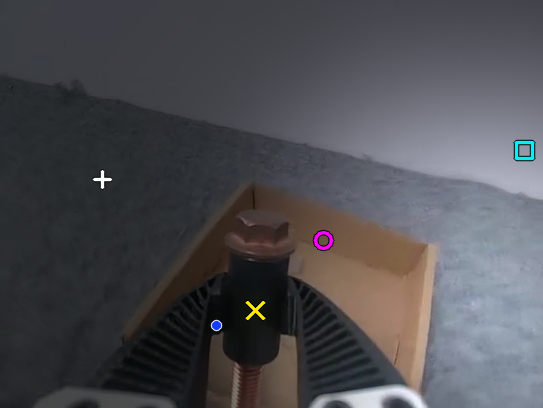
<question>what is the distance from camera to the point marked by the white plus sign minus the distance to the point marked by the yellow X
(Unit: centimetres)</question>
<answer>24.8</answer>
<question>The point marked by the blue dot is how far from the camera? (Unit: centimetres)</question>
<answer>11.1</answer>
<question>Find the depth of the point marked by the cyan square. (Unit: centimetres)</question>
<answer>37.0</answer>
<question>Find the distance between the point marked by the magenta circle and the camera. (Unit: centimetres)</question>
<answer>31.3</answer>
